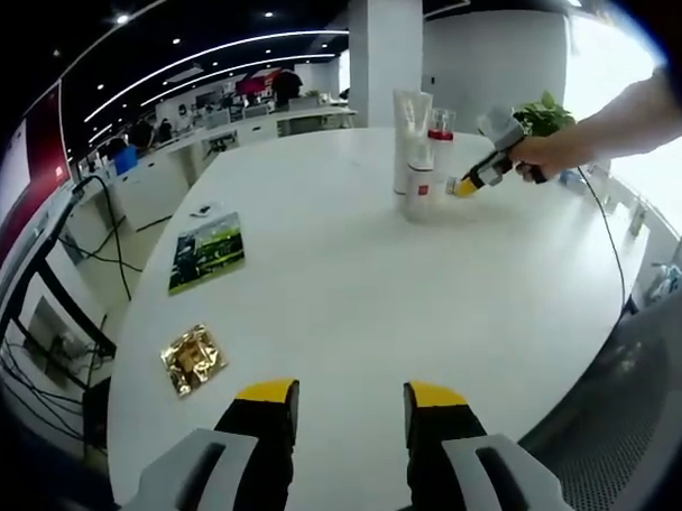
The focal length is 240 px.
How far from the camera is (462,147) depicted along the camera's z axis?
0.778 metres

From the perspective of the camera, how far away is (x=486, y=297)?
0.719ft

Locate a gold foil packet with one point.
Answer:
(194,362)

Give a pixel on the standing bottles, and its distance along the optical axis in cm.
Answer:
(417, 161), 27.9 cm

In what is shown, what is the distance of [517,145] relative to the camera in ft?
0.885

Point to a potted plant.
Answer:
(546,117)

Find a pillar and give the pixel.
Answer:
(385, 54)

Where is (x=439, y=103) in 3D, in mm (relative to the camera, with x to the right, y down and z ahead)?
(1332, -2180, 2629)

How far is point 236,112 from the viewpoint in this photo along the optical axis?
3.656 m

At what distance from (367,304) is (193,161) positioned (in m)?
3.164

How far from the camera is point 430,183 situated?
0.962ft

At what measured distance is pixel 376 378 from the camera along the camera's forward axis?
16.7 cm

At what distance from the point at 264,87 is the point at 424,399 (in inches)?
200.72

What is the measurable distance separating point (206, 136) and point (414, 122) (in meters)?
2.606

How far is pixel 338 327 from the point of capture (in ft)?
0.676

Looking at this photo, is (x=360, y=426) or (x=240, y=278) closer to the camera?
(x=360, y=426)

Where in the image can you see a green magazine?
(206, 253)

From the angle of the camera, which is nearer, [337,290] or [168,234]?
[337,290]

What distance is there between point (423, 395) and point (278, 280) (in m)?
0.205

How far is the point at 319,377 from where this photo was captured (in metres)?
0.170

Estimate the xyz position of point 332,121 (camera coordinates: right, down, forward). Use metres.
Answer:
(-0.135, -1.844, 2.881)

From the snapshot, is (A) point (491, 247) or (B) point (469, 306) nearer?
(B) point (469, 306)
